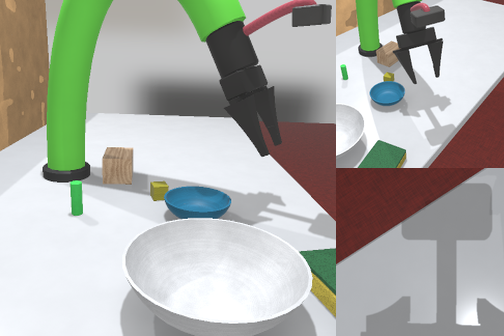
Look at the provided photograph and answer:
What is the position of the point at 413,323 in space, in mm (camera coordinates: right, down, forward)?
(-6, 65, 271)

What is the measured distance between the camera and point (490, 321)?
0.856 ft

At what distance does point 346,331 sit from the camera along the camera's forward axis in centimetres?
28.0

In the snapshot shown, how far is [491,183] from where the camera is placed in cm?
27.3

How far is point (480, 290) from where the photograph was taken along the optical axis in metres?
0.27

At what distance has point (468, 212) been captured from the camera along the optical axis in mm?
274

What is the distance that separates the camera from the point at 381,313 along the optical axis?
0.28m

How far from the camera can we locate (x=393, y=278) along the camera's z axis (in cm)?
27.8

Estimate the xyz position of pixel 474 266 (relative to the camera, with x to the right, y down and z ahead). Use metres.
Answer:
(0.049, 0.013, 0.268)

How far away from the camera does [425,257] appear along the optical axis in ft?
0.90

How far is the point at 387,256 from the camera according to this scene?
0.922ft

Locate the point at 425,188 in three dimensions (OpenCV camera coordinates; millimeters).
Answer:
(16, -193, 919)
